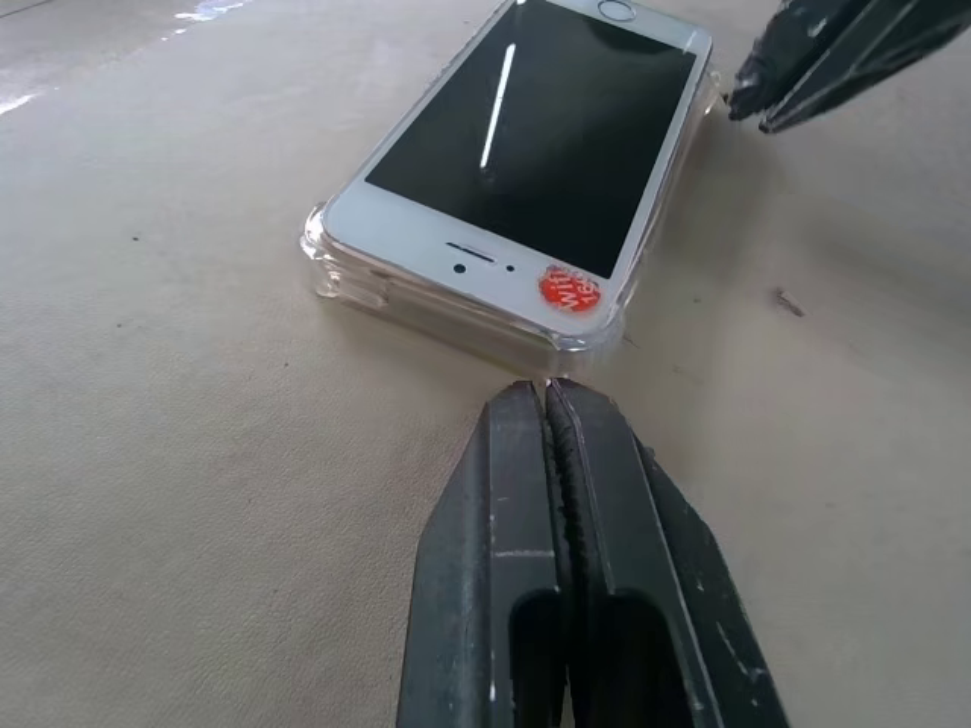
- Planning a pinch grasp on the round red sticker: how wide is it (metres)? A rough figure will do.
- 0.01 m
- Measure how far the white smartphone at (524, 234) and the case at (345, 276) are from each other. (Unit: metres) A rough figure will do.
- 0.03 m
